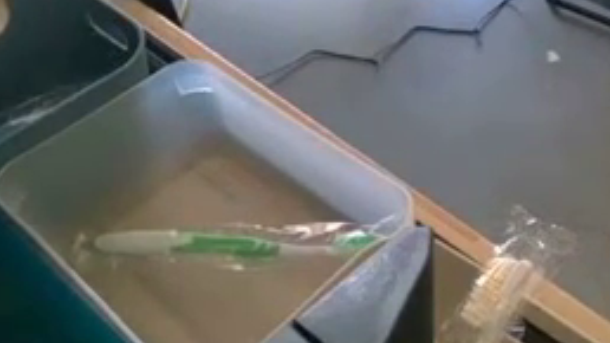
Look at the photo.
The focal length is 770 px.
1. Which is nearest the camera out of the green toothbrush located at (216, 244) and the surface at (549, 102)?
The green toothbrush located at (216, 244)
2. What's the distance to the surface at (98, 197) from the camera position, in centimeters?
About 45.5 centimeters
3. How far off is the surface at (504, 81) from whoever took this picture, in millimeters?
About 1755 millimeters
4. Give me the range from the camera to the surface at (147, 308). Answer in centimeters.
About 41.7 centimeters
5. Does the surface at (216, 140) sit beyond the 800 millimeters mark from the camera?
Nope
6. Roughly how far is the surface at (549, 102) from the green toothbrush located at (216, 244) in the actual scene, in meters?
About 1.420 meters
